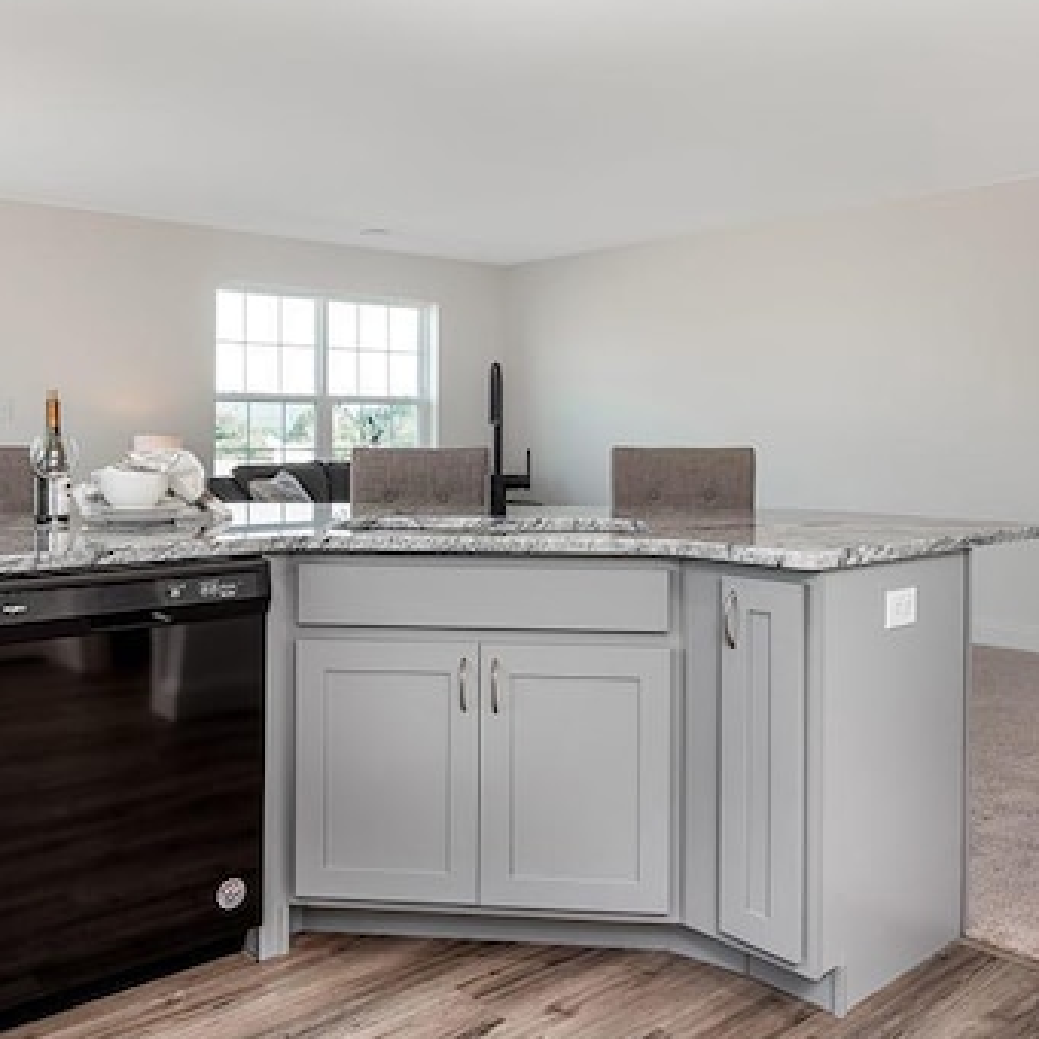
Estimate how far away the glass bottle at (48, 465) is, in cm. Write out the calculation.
Edge pixels: (52, 390), (51, 524)
Actual size ≈ 30.6 cm
Size in pixels = √((52 - 51)² + (524 - 390)²) = 134 px
Focal length ≈ 1110 px
Distance from the camera = focal length · actual size / size in pixels = 1110 · 30.6 / 134 = 253.5 cm
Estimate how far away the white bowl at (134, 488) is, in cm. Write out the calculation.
Edge pixels: (91, 477), (167, 487)
Actual size ≈ 17.1 cm
Size in pixels = √((167 - 91)² + (487 - 477)²) = 77 px
Distance from the camera = focal length · actual size / size in pixels = 1110 · 17.1 / 77 = 246.5 cm
